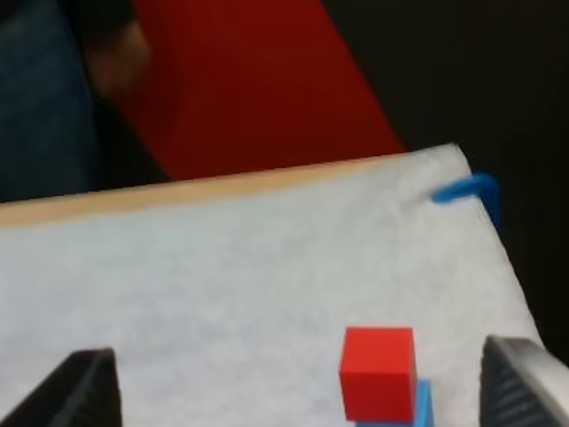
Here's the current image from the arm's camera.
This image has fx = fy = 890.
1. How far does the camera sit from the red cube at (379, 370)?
49.0 cm.
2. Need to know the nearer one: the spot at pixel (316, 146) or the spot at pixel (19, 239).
The spot at pixel (19, 239).
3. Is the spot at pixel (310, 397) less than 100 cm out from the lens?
Yes.
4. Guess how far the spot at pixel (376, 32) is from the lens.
106.0 cm.
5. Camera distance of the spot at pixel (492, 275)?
66.4 cm.
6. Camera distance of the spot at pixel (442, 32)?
106.4 cm.
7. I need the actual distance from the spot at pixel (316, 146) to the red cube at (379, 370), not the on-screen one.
68.0 cm.
